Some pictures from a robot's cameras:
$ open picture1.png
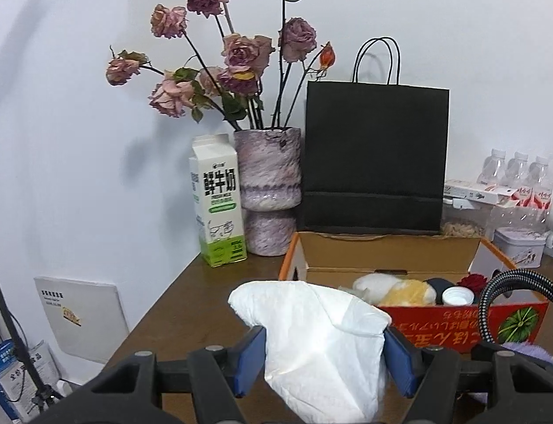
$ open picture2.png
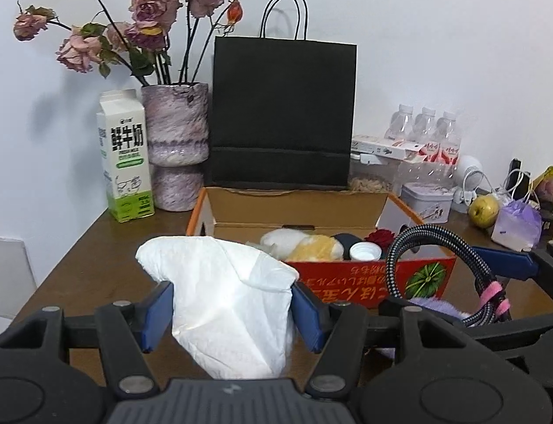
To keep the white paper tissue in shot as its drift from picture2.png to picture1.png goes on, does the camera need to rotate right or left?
right

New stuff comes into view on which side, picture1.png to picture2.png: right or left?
right

